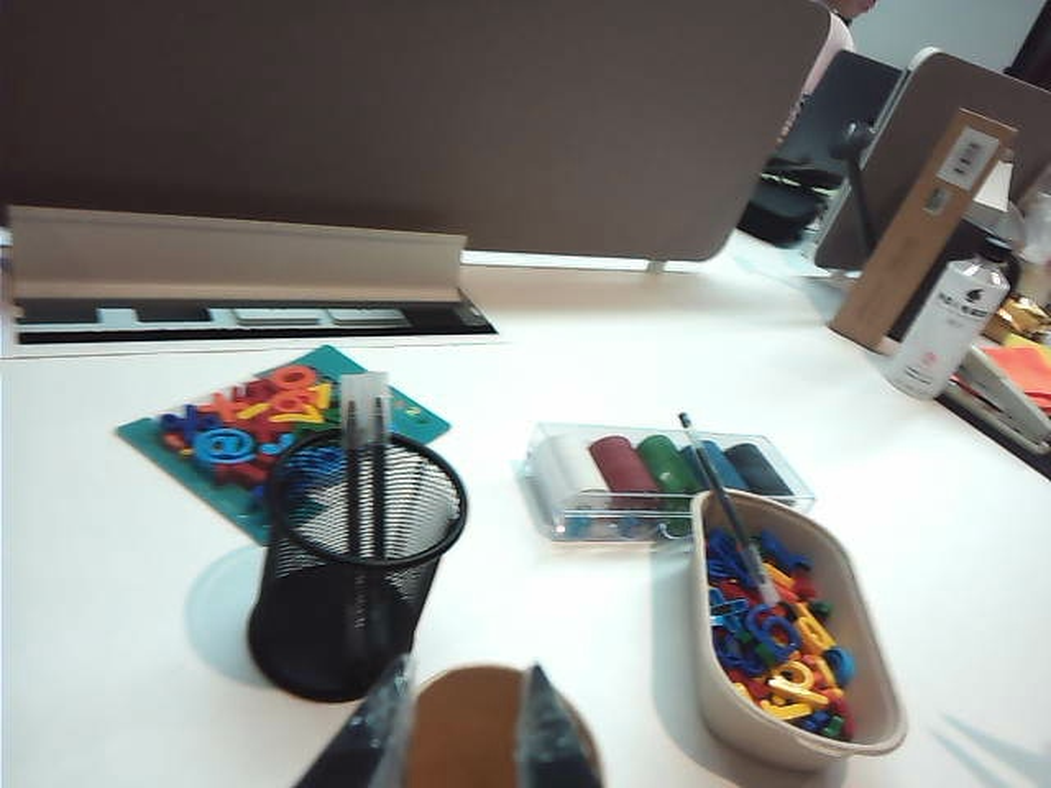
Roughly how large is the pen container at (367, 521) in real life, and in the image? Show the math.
True size ≈ 12.1 cm
Edges: (339, 699), (374, 446)
Size in the image = sqrt((374 - 339)^2 + (699 - 446)^2) = 255 px
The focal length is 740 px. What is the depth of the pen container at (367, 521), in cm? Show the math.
Depth = focal length * true size / size in the image = 740 * 12.1 / 255 = 35.1 cm
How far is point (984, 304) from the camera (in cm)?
81.2
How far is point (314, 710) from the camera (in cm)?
34.6
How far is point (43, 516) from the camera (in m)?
0.39
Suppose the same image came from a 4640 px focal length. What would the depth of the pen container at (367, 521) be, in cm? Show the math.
Depth = focal length * true size / size in the image = 4640 * 12.1 / 255 = 220.2 cm
